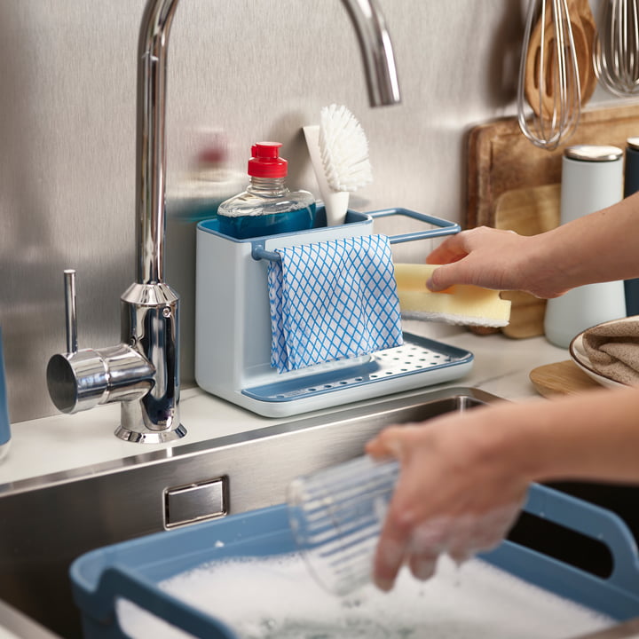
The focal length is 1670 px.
which of the blue and white checkered cloth @ (332,301) and the clear drinking glass does the camera see from farther away
(1) the blue and white checkered cloth (2) the clear drinking glass
1
which of the spot at (98,58) and the white canister does the camera see from farther away
(1) the spot at (98,58) (2) the white canister
2
please estimate depth for the kitchen sink caddy @ (251,327)
(1) 0.28 metres (2) 1.30 metres (3) 0.60 metres
2
Give the depth of the dish brush relative to the camera.
(1) 2.37 metres (2) 1.34 metres
2
